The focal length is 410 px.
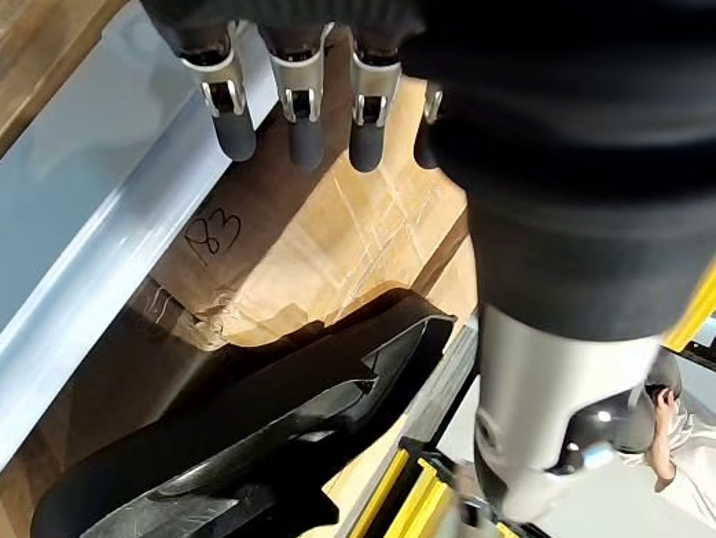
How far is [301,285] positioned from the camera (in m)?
0.256

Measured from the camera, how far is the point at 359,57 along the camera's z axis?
126 millimetres

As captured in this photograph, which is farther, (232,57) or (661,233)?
(232,57)

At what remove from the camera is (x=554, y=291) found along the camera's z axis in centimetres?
6.8

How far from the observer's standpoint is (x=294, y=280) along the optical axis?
9.84 inches

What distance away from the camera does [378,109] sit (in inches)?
5.61

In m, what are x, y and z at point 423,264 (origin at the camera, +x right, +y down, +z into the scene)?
(0.059, -0.004, 0.367)

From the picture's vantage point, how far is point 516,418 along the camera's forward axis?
0.094 metres

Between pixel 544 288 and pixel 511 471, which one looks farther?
pixel 511 471

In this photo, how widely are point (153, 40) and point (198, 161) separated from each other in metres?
0.114

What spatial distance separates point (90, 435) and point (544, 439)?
250 millimetres

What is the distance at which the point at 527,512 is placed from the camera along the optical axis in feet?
0.439

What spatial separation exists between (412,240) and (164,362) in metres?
0.197

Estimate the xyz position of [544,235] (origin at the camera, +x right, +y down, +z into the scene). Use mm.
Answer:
(28, -5, 63)

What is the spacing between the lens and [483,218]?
0.234 ft

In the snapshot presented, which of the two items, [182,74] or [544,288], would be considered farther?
[182,74]

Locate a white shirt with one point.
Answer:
[707,471]

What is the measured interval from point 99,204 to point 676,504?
1964 millimetres

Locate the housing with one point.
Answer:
[246, 465]
